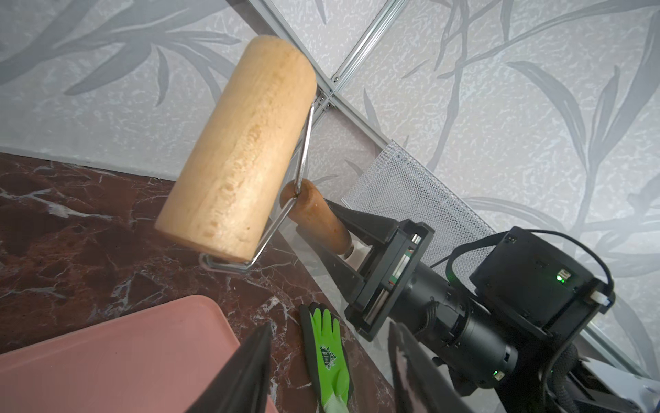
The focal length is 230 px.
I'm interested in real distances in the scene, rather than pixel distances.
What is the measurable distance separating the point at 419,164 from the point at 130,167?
605 mm

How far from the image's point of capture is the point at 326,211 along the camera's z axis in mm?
193

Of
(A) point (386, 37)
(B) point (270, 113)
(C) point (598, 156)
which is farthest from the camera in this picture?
(A) point (386, 37)

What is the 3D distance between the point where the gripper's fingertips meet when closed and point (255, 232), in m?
0.052

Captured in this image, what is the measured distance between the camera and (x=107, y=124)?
0.408 m

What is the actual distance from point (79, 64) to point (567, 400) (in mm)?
653

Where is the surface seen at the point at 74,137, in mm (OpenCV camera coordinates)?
(-426, -107, 387)

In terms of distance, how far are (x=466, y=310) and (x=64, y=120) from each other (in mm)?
598

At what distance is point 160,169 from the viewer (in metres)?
0.529

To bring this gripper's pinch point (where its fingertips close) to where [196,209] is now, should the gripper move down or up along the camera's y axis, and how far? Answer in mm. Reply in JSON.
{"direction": "up", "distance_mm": 49}

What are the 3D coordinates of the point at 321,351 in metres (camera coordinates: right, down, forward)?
(-0.013, 0.255, 0.431)

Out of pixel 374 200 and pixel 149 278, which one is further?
pixel 374 200

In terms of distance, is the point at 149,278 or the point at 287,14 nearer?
the point at 149,278

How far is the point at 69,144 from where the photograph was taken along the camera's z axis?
1.275 feet

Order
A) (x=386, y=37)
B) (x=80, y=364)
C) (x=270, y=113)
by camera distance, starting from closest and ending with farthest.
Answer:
1. (x=270, y=113)
2. (x=80, y=364)
3. (x=386, y=37)

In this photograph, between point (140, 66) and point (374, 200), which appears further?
point (374, 200)

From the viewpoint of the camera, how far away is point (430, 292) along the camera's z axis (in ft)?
0.627

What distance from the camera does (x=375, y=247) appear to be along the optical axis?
0.677ft

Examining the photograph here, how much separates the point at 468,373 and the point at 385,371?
0.449 meters

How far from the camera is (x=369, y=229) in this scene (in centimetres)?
19.9

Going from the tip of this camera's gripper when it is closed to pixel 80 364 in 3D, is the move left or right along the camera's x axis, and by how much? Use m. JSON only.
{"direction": "left", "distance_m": 0.241}

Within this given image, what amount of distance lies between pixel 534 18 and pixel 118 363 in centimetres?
91.3

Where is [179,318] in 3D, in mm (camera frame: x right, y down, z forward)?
(-205, 145, 318)

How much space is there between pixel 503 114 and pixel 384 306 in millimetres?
569

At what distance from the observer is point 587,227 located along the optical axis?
46.3 cm

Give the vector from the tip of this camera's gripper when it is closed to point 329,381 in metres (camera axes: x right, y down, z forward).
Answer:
(0.002, 0.233, 0.302)

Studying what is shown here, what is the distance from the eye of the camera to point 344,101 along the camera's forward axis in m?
0.683
